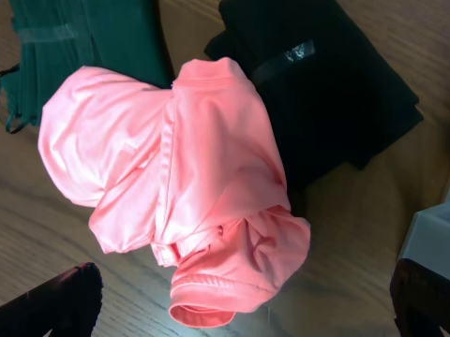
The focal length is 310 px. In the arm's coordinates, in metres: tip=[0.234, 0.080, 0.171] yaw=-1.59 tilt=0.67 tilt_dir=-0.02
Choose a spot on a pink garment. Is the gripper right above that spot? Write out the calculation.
Pink garment: at (172, 160)
Going straight down, the gripper lands at: (237, 252)
Error right in the picture: about -0.048 m
Error up in the picture: about 0.066 m
Picture right, in the arm's axes = (cos(yaw), sin(yaw)) = (cos(-1.59), sin(-1.59)) = (-0.019, -1.000)
Picture up, in the arm's axes = (-sin(yaw), cos(yaw)) = (1.000, -0.019)
Move = error right * picture right + error up * picture up = -0.048 * (-0.019, -1.000) + 0.066 * (1.000, -0.019) = (0.067, 0.047) m
New position = tip + move = (0.234, 0.080) + (0.067, 0.047) = (0.301, 0.127) m
Length of the move = sqrt(0.067^2 + 0.047^2) = 0.082 m
Lined up (within 0.02 m)? 0.082 >= 0.02, so no
